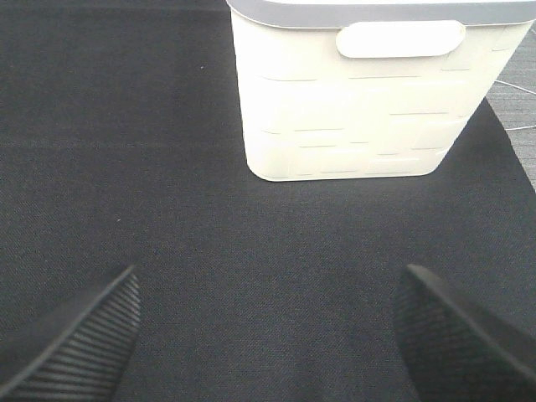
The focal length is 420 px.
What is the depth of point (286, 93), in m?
0.327
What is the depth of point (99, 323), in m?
0.093
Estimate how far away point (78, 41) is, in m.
0.573
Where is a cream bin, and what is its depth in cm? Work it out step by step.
Pixel: (360, 93)
Endpoints: (239, 90), (487, 90)
Size in the image = 487 - 239 = 248 px
Real size ~ 20.2 cm
Distance from the camera = focal length * real size / size in the image = 420 * 20.2 / 248 = 34.2 cm
